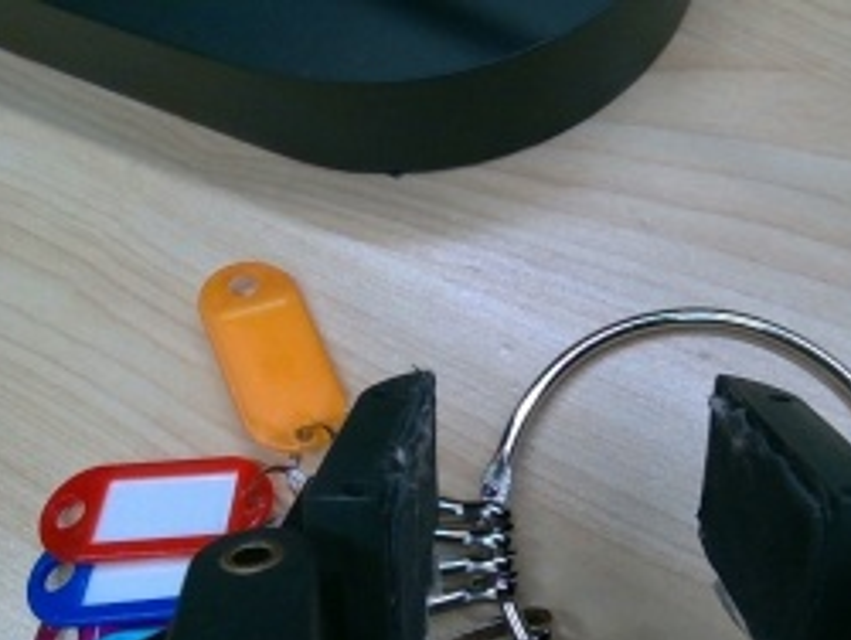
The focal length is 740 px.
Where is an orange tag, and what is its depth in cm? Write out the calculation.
Location: (287, 389)
Opposite edges: (227, 375), (319, 338)
Span in pixels = √((319 − 227)² + (375 − 338)²) = 99 px
Real span ≈ 2.0 cm
Distance from the camera = focal length × real span / span in pixels = 740 × 2.0 / 99 = 14.9 cm
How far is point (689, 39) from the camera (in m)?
0.18
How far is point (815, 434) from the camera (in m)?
0.08
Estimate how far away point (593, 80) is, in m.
0.17
